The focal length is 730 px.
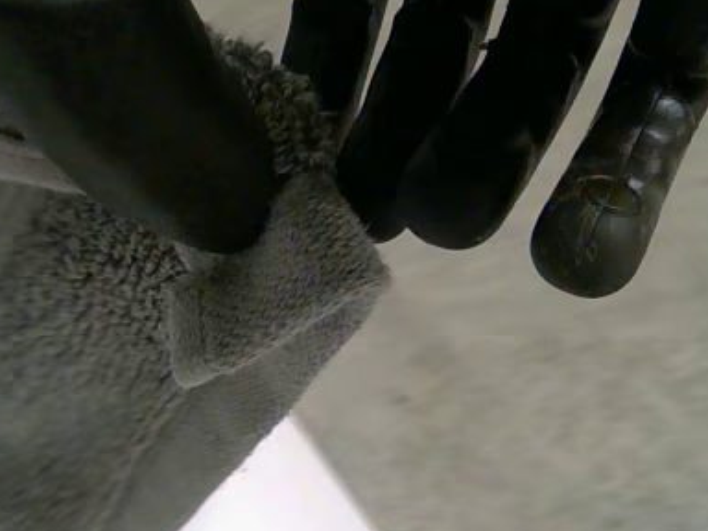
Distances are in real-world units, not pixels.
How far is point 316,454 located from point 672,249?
1.281 ft

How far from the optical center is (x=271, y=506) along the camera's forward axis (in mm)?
613

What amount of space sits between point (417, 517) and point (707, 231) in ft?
1.264

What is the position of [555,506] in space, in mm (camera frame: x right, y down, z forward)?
(193, 230, 683)

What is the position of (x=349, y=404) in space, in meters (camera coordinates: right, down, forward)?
(-0.005, 0.140, 0.728)

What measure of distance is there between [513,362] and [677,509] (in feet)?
0.660

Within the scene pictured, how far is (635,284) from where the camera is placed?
637 mm

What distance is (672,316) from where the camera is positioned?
633 millimetres

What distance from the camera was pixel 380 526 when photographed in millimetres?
736

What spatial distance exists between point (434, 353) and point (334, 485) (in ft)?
0.563

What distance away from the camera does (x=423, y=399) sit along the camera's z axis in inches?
27.80

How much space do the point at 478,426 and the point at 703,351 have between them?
0.700 ft

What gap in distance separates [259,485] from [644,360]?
0.358 meters

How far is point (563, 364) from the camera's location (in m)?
0.664

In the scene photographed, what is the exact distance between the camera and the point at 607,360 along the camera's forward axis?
65.3cm

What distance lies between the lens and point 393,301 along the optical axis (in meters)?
0.701

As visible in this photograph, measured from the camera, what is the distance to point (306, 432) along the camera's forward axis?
744mm

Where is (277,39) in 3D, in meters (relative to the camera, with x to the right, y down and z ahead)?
(-0.072, -0.212, 0.695)
